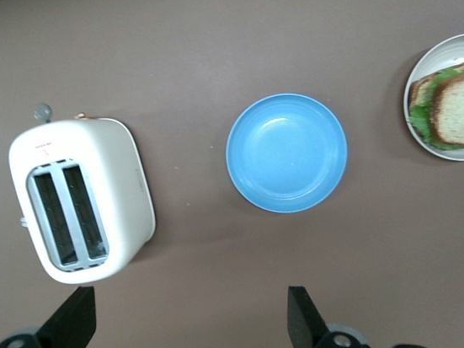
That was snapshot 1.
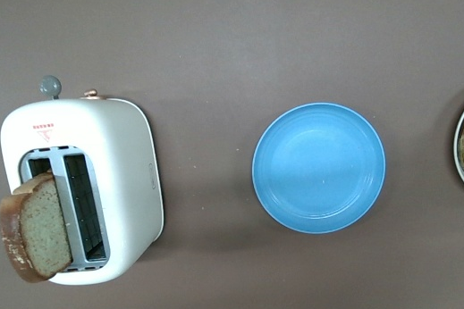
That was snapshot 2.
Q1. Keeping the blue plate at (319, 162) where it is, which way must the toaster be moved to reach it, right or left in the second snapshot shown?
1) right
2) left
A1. 1

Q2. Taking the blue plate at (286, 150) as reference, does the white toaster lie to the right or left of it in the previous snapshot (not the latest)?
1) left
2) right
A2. 1

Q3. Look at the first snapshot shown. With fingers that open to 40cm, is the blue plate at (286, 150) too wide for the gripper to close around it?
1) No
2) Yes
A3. 1

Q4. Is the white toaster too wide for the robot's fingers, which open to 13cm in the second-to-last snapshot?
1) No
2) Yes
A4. 2

